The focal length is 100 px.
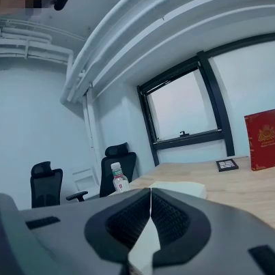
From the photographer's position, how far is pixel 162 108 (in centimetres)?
126.5

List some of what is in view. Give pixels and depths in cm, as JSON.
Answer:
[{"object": "folder", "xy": [179, 189], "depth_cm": 34.1}]

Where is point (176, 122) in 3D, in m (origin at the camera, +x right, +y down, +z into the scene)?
(0.464, -0.181, 1.164)

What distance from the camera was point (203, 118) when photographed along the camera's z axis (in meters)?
0.946

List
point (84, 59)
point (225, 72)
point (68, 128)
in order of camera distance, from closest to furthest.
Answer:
point (225, 72) < point (84, 59) < point (68, 128)

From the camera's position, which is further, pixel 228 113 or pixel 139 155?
pixel 139 155

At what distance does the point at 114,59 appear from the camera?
1093 mm

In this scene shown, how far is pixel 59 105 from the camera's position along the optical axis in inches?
61.00

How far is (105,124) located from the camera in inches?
62.72

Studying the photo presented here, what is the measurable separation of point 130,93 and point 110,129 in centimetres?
58.3

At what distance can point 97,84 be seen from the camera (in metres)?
1.462

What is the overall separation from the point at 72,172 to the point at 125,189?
5.012ft

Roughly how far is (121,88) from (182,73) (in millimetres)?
770

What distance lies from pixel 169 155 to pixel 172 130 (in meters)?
0.324

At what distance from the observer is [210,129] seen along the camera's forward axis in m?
0.911

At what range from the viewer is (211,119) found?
894mm

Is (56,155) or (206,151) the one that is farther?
(56,155)

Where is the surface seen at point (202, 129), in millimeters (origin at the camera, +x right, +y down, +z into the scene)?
(692, -88, 969)
